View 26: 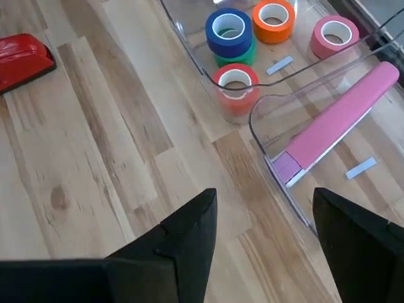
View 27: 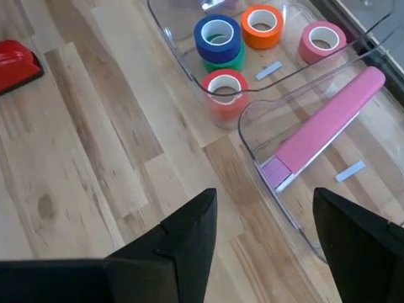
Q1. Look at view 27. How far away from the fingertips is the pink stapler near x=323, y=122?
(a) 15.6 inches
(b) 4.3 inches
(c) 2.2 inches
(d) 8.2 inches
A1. d

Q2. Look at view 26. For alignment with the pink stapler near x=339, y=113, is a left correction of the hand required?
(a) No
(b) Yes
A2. a

